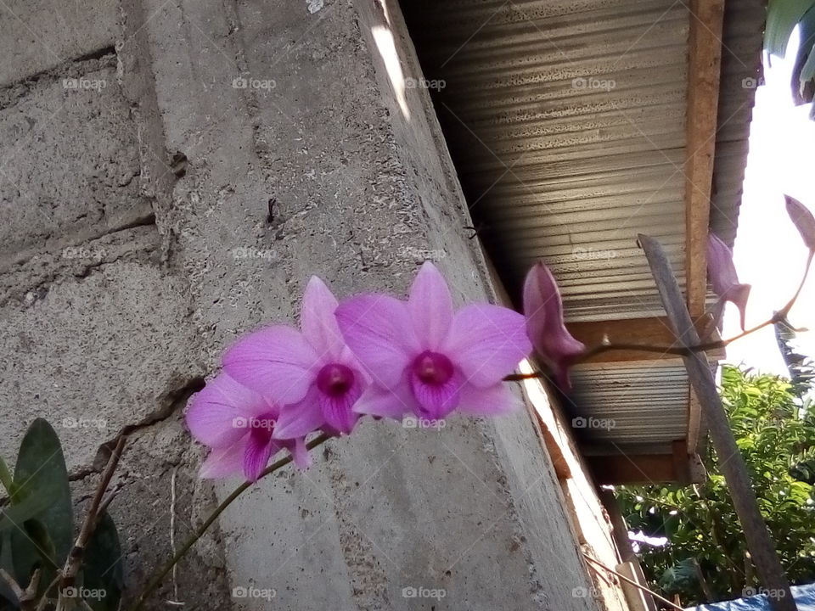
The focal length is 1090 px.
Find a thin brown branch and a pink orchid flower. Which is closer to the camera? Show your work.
Thin brown branch: at (90, 518), depth ≈ 42.7 cm
Pink orchid flower: at (433, 350), depth ≈ 36.1 cm
Depths: 36.1 < 42.7
Answer: pink orchid flower
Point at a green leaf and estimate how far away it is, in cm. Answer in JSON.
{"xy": [36, 490], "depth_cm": 46.5}
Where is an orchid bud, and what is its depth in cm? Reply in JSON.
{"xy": [549, 323], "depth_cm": 34.7}
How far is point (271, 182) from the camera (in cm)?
61.1
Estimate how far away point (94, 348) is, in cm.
62.8
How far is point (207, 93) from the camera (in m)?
0.65
